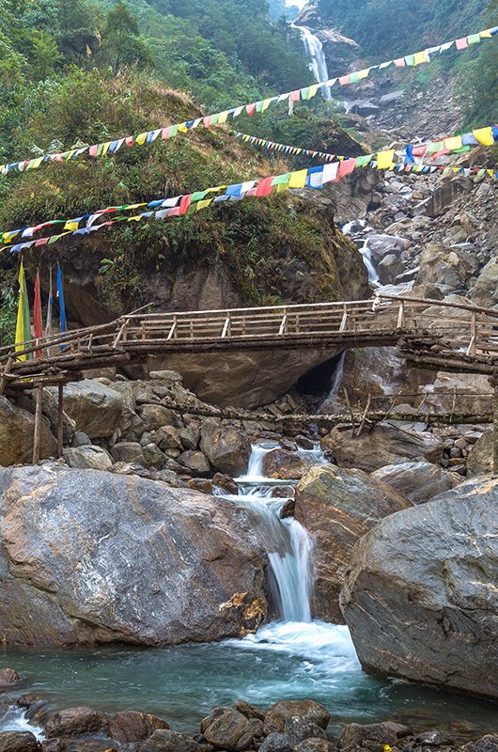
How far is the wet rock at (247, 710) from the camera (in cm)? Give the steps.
Endpoints: (237, 701), (263, 721)
Real size ≈ 32.5 cm
Size in the image = √((263 - 237)² + (721 - 701)²) = 33 px
Focal length ≈ 670 px
Depth = focal length · real size / size in the image = 670 · 32.5 / 33 = 659.8 cm
